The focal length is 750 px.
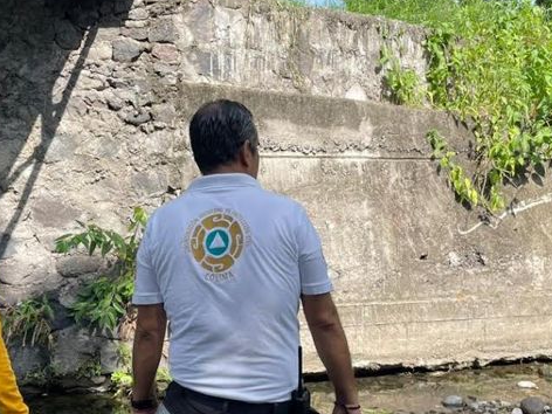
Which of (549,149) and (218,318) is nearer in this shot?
(218,318)

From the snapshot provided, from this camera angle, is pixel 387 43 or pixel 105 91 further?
pixel 387 43

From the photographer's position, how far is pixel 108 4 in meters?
5.55

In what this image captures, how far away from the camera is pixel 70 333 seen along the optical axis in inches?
214

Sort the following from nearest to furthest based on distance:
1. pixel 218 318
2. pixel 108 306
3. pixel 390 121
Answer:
pixel 218 318 → pixel 108 306 → pixel 390 121

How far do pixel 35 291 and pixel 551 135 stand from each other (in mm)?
4315

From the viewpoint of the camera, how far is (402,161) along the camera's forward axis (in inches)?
245

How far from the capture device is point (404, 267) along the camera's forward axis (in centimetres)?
606

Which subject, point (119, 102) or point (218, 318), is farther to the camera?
point (119, 102)

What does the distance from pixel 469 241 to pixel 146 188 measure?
268 cm

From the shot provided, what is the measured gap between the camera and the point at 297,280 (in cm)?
214

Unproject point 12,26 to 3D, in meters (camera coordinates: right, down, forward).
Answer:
(-1.91, -1.30, 5.49)

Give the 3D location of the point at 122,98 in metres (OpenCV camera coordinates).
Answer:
(-1.14, -0.80, 5.58)

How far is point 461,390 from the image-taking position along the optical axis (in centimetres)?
560

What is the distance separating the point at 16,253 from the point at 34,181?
53 cm

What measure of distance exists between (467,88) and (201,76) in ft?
7.85

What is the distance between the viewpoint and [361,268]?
5.97 meters

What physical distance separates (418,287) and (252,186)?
163 inches

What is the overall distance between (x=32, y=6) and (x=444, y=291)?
3867mm

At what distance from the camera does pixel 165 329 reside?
2336 millimetres

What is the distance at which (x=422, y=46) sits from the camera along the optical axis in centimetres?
691

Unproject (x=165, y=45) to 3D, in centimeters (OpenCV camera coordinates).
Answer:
(-82, -120, 563)

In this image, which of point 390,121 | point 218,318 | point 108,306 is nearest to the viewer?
point 218,318
